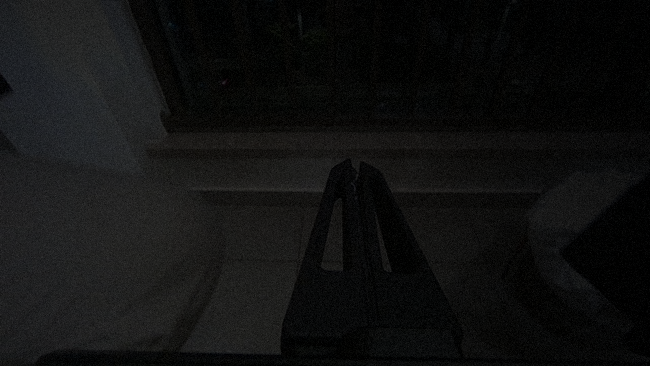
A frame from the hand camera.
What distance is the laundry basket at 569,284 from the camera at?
63.9 centimeters

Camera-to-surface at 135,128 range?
107.4 centimeters

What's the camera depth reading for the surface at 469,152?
104.3 centimeters

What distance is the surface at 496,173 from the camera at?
112.7 centimeters

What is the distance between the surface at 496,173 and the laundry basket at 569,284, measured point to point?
55.1 centimeters

